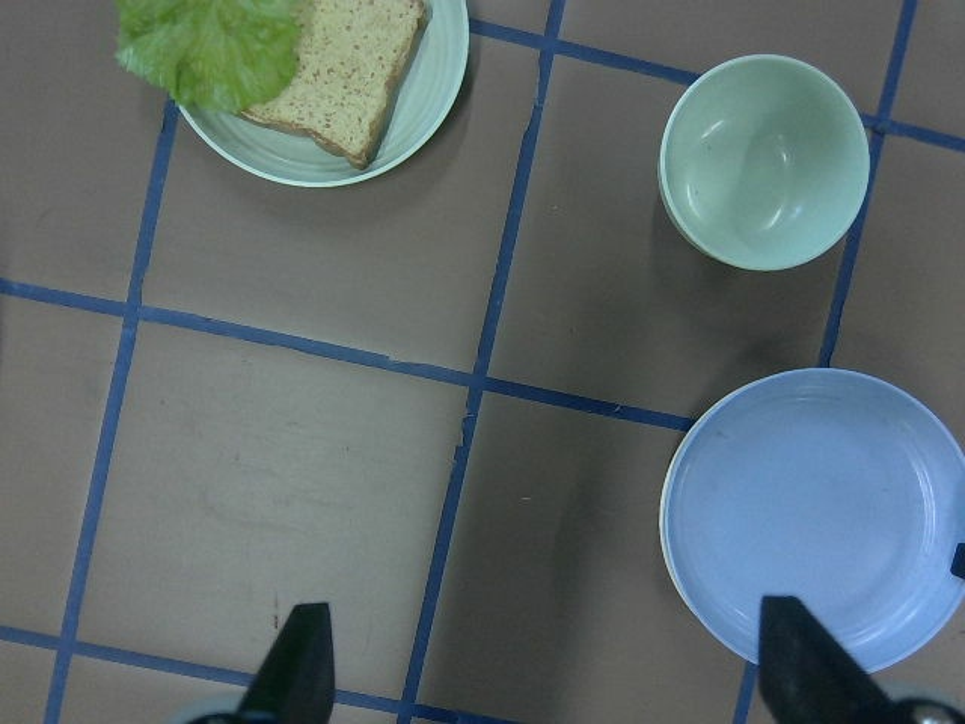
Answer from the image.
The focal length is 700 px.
I want to touch the cream plate near <276, 157>. How should I move, in my own frame (centimeters)? Use a full sentence.
Along the gripper's own axes, the cream plate near <276, 157> is offset from the fingertips by 15.4 centimeters to the left, 16.3 centimeters up and 32.7 centimeters forward.

Ignoring left-right and up-down, how far ahead of the fingers along the tool axis is the blue plate near <816, 486> (centimeters)? Use a full sentence.
The blue plate near <816, 486> lies ahead of the gripper tips, along the gripper axis, by 33.4 centimeters.

Identify whether the blue plate near <816, 486> is left or right of the gripper in the image. Use a full sentence.
With respect to the fingers, the blue plate near <816, 486> is located on the right.

